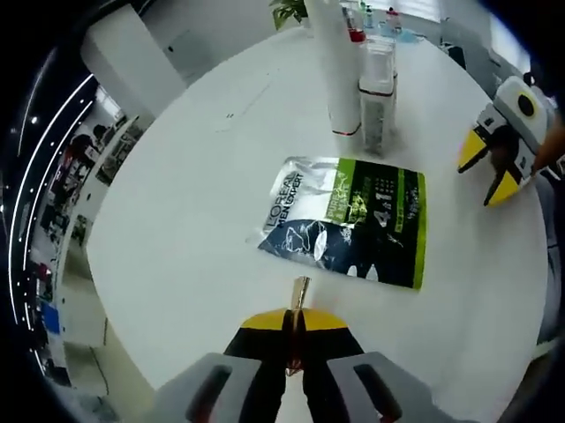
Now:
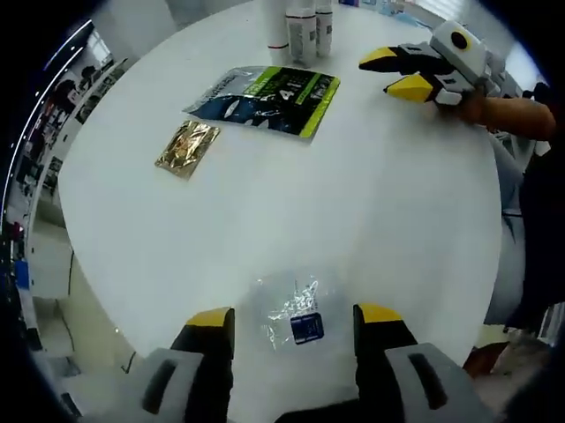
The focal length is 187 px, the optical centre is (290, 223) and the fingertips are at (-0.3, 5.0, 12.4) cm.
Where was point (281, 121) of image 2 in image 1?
[389, 267]
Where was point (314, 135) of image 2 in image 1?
[422, 278]
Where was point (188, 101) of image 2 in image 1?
[249, 221]
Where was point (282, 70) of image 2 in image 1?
[357, 167]
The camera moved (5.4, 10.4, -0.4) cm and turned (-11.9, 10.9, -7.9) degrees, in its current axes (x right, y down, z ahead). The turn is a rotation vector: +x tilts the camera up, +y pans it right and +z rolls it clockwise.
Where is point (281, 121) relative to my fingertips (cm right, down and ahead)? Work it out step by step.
Match in image 1: (389, 267)
Lens distortion: too large to triangulate
Estimated depth ≈ 14.8 cm
Right of the camera ≈ -0.8 cm
Down from the camera ≈ -9.1 cm
From the fingertips = (right, down, depth) - fingertips = (-0.8, -9.1, 14.8) - (-0.3, 5.0, 12.4) = (-0.5, -14.1, 2.4) cm
Between the fingers? no
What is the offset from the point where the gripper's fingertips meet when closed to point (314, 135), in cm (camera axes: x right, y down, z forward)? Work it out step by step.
Match in image 1: (422, 278)
Lens distortion: too large to triangulate
Estimated depth ≈ 14.4 cm
Right of the camera ≈ 2.0 cm
Down from the camera ≈ -7.4 cm
From the fingertips = (right, down, depth) - fingertips = (2.0, -7.4, 14.4) - (-0.3, 5.0, 12.4) = (2.3, -12.4, 2.0) cm
Between the fingers? no
